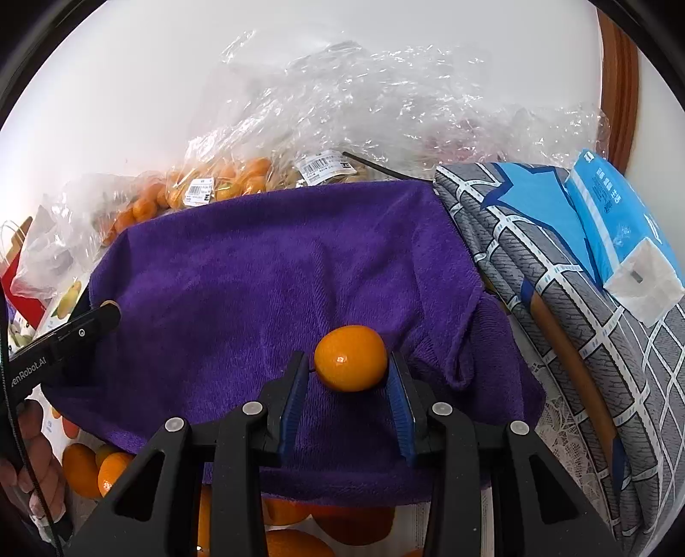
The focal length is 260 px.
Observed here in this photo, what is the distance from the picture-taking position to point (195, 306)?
0.174 meters

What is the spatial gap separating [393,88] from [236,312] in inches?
12.00

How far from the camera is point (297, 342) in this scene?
14.9 centimetres

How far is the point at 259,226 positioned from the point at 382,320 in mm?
142

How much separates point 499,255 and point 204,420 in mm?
201

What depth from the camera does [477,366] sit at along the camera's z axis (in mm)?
109

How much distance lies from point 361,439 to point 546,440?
0.102 m

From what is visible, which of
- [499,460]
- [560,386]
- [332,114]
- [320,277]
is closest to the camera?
[499,460]

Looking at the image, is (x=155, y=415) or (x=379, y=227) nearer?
(x=155, y=415)

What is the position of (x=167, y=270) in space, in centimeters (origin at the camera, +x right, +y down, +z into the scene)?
(-17.3, -2.0, 21.0)

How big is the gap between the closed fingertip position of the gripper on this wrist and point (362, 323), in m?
0.030

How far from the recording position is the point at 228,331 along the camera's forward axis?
0.158 m

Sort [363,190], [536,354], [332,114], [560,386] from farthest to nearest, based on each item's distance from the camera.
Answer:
[332,114]
[363,190]
[536,354]
[560,386]

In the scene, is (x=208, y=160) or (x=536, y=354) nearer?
(x=536, y=354)

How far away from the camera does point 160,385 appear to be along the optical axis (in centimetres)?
13.2

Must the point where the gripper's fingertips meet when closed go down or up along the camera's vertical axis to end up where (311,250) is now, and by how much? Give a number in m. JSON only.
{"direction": "up", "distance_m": 0.068}

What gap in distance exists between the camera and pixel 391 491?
71 millimetres

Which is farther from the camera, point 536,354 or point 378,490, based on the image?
point 536,354

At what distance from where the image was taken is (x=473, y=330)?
115 mm

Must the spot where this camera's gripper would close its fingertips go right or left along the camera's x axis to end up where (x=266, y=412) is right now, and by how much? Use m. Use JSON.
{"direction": "left", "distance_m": 0.027}

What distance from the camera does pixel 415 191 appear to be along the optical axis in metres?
0.191

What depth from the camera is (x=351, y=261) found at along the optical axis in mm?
186

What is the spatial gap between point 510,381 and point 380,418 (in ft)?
0.203

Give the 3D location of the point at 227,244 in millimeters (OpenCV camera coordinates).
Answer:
(-109, -43, 221)

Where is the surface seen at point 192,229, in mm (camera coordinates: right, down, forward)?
(-152, -61, 221)

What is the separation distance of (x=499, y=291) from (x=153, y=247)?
0.315 meters

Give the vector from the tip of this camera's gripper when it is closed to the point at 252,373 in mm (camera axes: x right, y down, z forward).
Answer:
(-55, 10, 8)
